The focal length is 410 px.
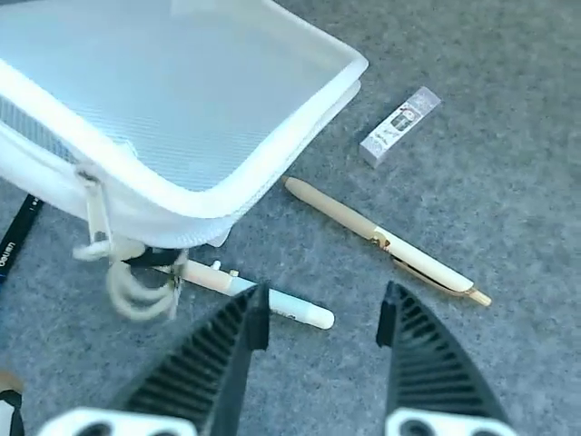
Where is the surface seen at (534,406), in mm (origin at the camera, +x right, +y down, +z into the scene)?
(127, 102, 222)

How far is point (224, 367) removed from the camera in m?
0.09

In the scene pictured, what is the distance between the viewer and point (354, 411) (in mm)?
224

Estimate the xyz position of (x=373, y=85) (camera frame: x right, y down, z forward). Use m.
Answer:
(0.050, -0.092, 0.285)

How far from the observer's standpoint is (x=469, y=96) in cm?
28.0

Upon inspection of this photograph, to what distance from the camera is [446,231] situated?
0.827 ft

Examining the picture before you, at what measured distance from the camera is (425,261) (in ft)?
0.78

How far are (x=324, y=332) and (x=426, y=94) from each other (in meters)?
0.16

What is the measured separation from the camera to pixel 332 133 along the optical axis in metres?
0.27

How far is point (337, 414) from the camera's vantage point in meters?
0.22

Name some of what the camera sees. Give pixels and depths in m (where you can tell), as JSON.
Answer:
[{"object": "gold clip", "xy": [382, 242], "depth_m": 0.243}, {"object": "small grey oblong box", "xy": [399, 125], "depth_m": 0.259}, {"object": "slim white pen", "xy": [281, 304], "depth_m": 0.234}, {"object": "looped white cord", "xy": [132, 290]}]

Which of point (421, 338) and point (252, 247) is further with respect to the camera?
point (252, 247)

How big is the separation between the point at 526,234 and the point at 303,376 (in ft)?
0.52

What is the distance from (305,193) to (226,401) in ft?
0.57

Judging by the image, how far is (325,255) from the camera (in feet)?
0.82

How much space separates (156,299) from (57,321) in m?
0.06

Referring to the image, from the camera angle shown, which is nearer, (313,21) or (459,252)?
(459,252)

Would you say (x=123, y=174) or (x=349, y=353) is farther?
(x=349, y=353)
